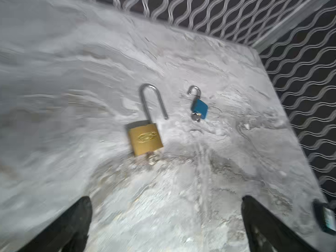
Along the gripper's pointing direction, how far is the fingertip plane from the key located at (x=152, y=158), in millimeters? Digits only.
161

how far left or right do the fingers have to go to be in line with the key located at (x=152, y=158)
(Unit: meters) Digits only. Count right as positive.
-0.025

